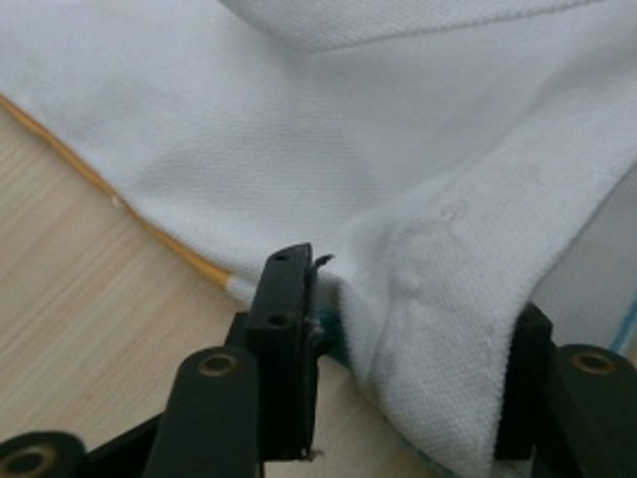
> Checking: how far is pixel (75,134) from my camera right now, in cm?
Looks like 19.1 centimetres.
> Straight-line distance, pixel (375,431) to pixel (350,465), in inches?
Around 0.4 inches.
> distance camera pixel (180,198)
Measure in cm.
About 16.6 centimetres.
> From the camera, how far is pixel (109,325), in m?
I'd estimate 0.155 metres.
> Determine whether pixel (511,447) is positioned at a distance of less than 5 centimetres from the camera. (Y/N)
N
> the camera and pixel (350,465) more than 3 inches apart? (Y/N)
Y
